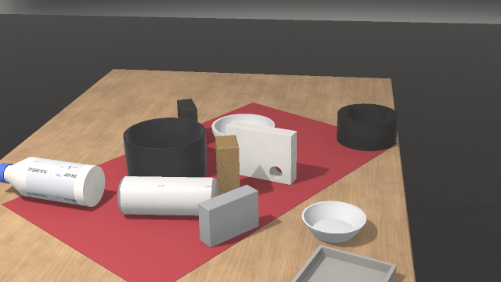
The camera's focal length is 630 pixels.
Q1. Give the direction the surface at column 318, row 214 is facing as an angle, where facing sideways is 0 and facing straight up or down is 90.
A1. 34 degrees.

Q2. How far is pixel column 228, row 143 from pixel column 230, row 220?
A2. 130mm.

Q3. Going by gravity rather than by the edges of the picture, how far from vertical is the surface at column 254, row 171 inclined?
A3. 0 degrees.

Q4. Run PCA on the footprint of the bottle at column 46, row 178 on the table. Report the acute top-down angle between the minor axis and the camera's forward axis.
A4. 18 degrees.

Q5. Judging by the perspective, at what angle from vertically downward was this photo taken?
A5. 67 degrees.

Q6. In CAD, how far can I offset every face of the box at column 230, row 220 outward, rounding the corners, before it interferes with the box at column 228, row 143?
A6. 57mm.

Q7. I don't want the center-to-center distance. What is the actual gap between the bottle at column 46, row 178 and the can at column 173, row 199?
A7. 43mm.

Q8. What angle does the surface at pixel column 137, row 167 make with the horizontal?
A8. 89 degrees.

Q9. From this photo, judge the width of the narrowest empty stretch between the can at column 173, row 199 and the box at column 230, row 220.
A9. 25mm.

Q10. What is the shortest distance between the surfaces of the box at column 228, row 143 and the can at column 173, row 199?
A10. 7mm.

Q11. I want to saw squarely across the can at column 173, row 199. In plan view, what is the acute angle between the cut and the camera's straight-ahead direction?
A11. 4 degrees.

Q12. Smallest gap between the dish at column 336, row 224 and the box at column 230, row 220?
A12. 58mm.

